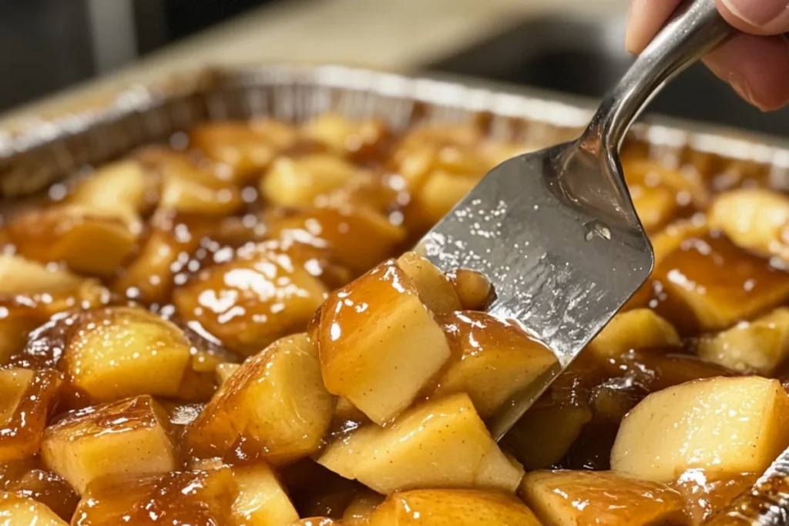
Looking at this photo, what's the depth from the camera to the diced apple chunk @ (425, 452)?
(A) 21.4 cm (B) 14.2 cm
A
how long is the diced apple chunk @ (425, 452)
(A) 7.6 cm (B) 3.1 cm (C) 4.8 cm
B
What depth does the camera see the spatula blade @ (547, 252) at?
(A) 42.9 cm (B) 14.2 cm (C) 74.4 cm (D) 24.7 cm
D
